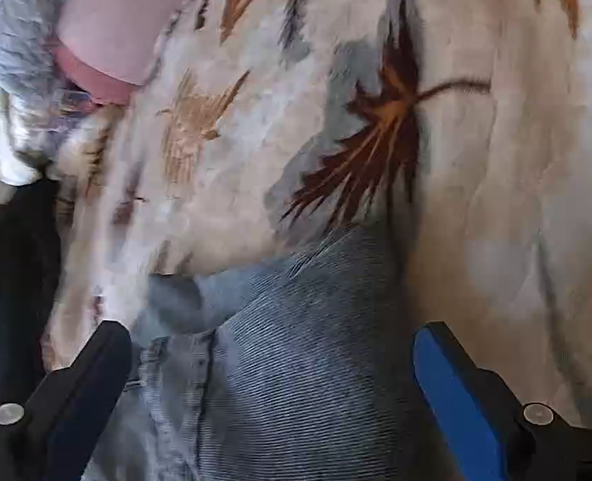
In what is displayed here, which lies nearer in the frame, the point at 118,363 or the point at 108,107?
the point at 118,363

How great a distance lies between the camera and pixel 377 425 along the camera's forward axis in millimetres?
132

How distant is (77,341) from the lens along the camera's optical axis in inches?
20.38

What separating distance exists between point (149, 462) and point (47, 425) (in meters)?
0.252

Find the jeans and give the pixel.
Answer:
[281, 428]

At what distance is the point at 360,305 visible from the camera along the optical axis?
14.9cm

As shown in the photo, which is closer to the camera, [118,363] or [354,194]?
[118,363]

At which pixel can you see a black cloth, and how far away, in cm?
(22,266), 72.1 cm

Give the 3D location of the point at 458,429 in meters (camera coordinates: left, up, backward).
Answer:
(-0.036, -0.042, -0.084)

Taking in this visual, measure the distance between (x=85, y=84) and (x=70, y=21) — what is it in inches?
5.17

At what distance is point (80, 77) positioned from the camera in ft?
2.057

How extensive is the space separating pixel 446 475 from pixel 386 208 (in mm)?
102

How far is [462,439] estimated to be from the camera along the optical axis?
0.082 metres

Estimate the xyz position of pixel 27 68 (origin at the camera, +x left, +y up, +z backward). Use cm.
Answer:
(46.6, 29.1, -60.4)

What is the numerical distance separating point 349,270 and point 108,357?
92 mm

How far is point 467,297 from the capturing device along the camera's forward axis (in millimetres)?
133

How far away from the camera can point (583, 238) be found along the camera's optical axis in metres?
0.101

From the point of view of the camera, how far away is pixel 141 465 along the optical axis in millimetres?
280

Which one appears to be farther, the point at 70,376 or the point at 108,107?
the point at 108,107
